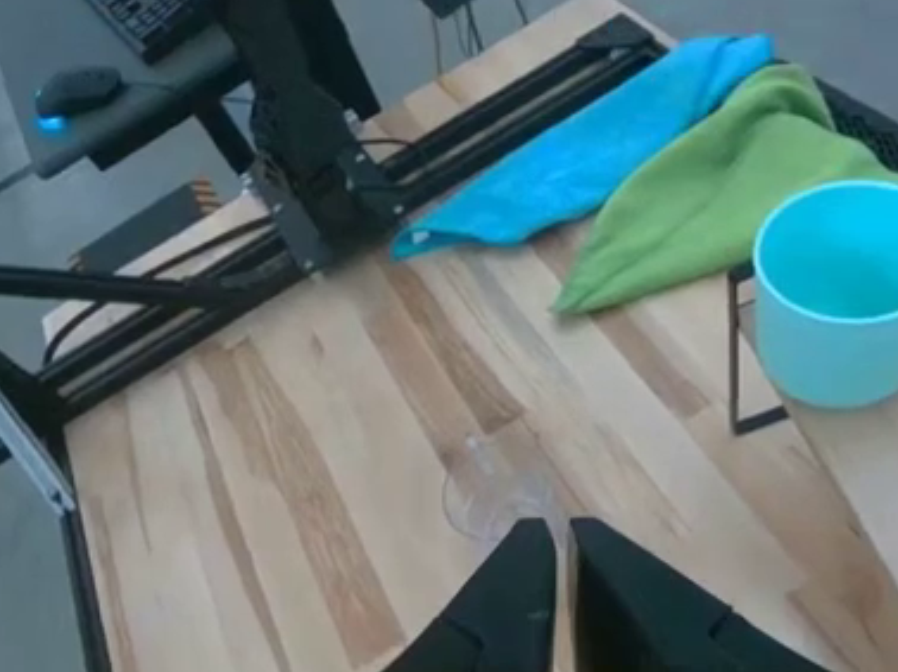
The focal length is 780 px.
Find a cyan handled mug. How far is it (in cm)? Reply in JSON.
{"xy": [863, 241], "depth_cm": 39.2}
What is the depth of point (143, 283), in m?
0.753
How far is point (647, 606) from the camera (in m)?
0.076
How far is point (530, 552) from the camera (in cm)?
9.2
